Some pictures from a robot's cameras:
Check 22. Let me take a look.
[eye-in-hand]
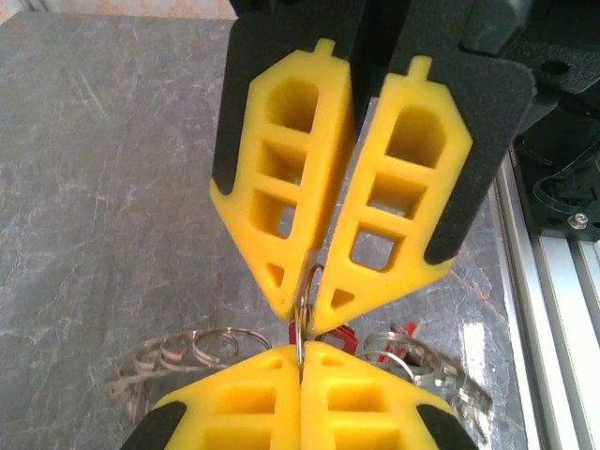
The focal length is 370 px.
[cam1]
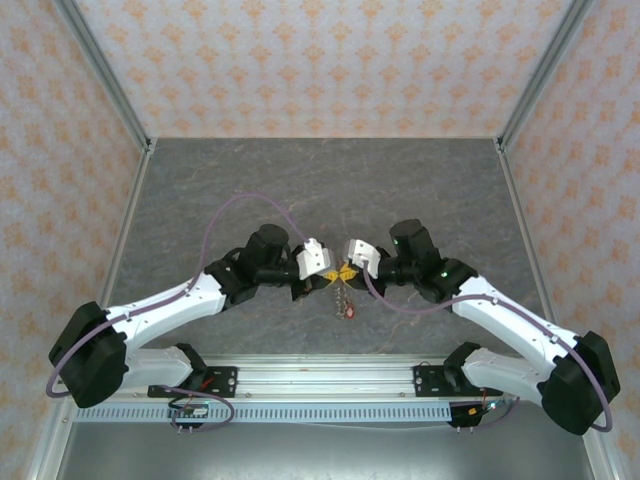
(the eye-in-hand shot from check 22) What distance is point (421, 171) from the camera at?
Approx. 7.2 centimetres
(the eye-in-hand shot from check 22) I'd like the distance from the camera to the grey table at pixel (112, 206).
Approx. 34.5 centimetres
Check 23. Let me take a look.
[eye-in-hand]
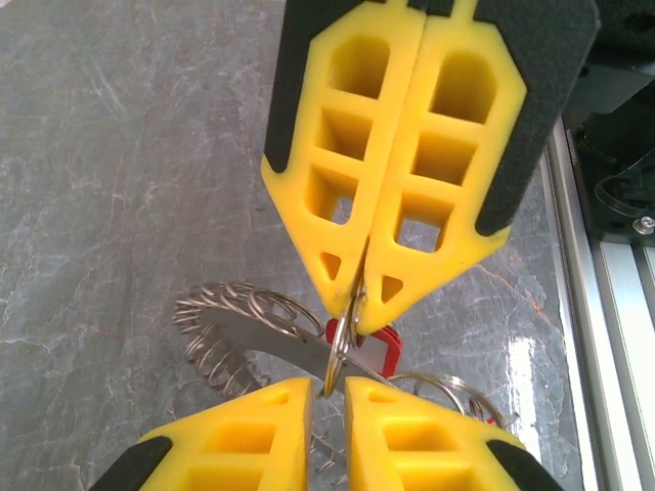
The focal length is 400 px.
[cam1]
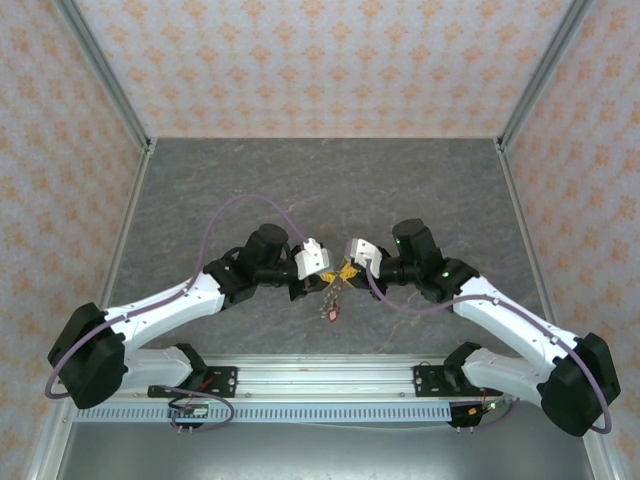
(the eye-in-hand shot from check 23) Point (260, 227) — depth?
Approx. 32.4 centimetres
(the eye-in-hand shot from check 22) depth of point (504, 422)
Approx. 22.7 centimetres
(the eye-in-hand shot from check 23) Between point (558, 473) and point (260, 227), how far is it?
Approx. 25.0 centimetres
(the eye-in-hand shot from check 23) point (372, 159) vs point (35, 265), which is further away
Point (35, 265)
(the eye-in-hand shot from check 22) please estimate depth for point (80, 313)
Approx. 28.2 centimetres
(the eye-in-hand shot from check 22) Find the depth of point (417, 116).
Approx. 7.2 centimetres
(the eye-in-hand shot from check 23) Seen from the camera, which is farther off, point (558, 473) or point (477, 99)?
Point (558, 473)
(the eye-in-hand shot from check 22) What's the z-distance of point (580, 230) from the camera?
Approx. 29.7 centimetres
